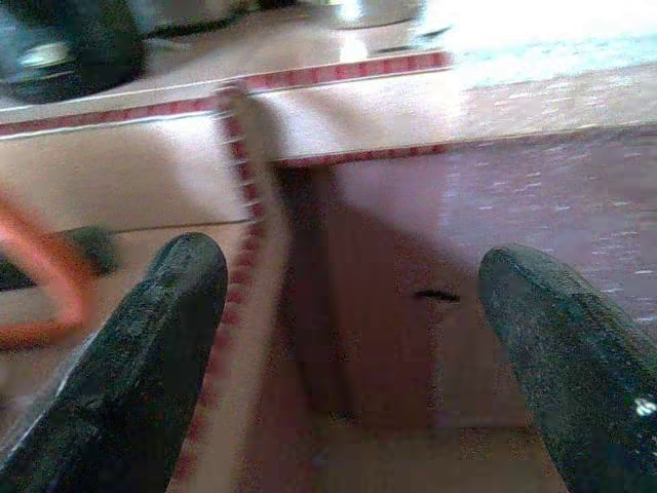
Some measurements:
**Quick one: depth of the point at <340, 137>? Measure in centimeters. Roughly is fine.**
That's 38 cm.

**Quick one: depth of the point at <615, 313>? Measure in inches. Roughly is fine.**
Roughly 3 in from the viewpoint.

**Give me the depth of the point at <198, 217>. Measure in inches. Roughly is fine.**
Maybe 15 in.

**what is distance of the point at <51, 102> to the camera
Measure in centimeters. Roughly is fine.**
It's roughly 39 cm from the lens.

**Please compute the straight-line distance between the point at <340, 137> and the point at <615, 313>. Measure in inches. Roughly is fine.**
It comes to 13 in.

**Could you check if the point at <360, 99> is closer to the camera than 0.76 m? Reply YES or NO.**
YES.

